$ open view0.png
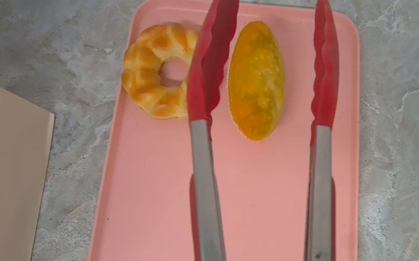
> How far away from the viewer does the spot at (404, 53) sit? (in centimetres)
30.7
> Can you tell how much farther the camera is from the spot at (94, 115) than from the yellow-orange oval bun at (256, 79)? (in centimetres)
8.4
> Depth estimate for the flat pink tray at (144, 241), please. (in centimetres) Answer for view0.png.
29.6
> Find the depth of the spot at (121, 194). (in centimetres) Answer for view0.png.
31.5
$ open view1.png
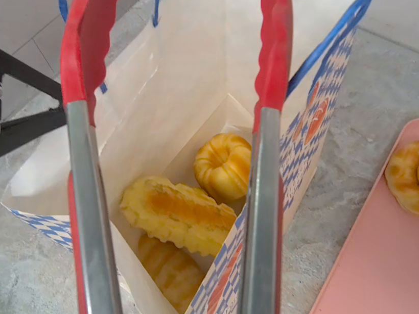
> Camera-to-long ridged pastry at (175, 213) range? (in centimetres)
36.9
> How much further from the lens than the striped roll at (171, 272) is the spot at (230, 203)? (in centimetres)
6.8
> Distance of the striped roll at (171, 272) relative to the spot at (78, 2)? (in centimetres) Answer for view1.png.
32.6
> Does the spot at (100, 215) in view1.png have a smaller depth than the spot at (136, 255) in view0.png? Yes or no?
yes
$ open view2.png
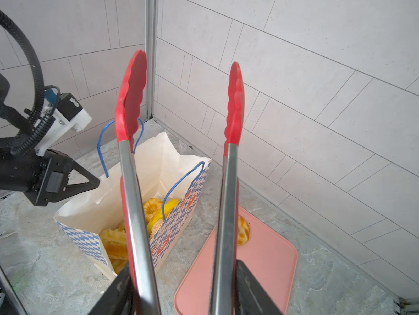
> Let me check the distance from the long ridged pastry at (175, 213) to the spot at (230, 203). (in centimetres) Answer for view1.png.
10.8
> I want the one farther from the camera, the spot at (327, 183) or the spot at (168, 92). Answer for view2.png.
spot at (168, 92)
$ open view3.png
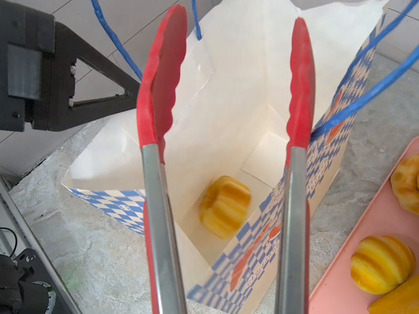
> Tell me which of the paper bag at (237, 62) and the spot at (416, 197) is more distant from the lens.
spot at (416, 197)
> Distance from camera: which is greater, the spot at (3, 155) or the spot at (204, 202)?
spot at (3, 155)
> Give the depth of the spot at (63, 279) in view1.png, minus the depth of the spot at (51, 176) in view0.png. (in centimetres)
11.7
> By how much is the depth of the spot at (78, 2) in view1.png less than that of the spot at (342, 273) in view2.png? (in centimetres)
52.8
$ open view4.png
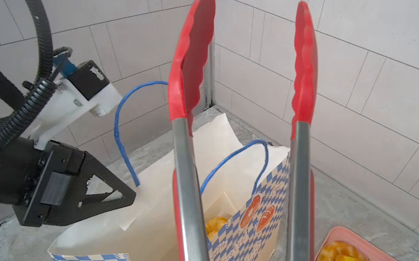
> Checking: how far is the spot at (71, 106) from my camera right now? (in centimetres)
25.7
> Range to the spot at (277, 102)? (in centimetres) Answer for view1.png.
10.1
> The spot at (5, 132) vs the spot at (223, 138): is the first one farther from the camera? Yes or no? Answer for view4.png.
no
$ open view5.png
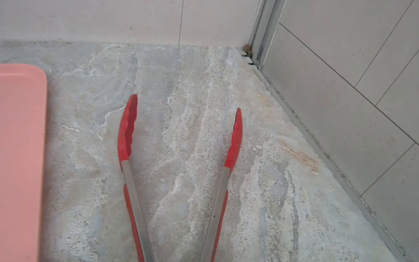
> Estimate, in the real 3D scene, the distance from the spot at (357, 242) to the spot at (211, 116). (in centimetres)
19.3
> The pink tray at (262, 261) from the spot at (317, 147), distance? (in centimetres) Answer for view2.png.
37.0
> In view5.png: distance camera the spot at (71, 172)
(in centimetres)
21.6
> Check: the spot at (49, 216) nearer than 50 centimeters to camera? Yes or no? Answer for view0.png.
yes
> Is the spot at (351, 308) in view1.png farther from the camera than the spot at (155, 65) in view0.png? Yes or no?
yes
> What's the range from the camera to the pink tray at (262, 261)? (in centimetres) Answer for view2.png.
57.0
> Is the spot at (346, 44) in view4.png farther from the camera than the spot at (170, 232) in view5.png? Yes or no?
yes
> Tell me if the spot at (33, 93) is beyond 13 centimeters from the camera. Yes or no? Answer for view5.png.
yes
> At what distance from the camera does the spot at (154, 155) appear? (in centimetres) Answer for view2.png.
43.7
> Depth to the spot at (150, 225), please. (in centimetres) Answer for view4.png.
37.7
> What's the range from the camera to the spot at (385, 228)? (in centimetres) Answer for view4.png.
52.9
